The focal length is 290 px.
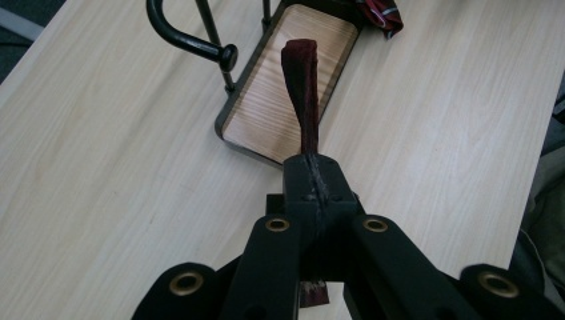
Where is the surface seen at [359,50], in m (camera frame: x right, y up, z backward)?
(0.091, 0.132, -0.345)

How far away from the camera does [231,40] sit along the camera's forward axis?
1.160 ft

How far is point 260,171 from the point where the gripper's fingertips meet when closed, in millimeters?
200

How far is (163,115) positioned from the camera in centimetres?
33.1

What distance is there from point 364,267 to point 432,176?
276 mm

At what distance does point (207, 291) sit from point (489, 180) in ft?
1.11

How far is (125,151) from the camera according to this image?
32.1 cm

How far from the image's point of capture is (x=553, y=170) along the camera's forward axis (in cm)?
37.0

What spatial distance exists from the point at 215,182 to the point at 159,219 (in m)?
0.07

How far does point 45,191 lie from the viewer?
31.3 cm

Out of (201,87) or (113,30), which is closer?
(201,87)

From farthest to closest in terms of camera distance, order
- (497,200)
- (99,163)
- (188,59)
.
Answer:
(188,59) → (99,163) → (497,200)

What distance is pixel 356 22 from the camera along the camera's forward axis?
33.7 cm

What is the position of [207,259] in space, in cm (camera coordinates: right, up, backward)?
(-7.6, -10.0, -29.0)

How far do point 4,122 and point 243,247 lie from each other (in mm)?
317

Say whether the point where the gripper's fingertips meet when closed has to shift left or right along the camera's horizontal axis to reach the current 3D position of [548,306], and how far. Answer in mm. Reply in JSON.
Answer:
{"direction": "right", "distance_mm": 37}

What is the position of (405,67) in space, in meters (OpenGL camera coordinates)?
(0.144, 0.109, -0.338)

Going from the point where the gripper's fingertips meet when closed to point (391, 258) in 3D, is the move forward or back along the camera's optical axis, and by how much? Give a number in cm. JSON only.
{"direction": "back", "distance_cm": 5.2}

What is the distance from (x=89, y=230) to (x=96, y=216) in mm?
15

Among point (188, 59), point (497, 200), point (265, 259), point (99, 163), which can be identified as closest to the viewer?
point (265, 259)

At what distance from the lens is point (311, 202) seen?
8.2 centimetres

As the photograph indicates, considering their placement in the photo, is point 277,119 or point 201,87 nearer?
point 277,119

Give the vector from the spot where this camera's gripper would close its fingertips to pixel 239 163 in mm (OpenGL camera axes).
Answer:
(-57, 4, -200)

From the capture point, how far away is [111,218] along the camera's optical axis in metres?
0.30

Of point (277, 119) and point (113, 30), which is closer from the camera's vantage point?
point (277, 119)

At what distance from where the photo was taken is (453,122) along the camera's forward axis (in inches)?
12.57

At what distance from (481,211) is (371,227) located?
0.939 ft
